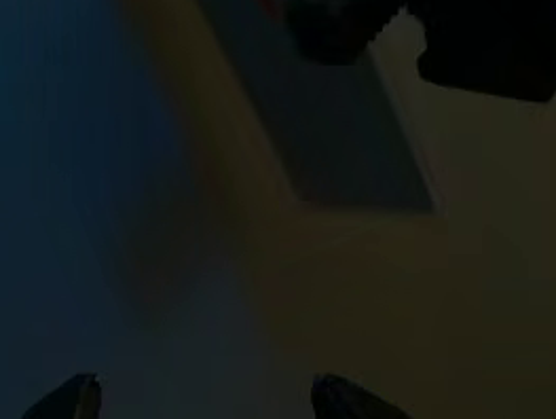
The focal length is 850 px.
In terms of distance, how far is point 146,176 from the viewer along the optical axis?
24.4cm

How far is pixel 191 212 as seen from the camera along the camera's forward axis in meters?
0.258

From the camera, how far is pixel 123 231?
0.240 metres

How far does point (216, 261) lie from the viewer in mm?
268

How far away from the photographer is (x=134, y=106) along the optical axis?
0.239m
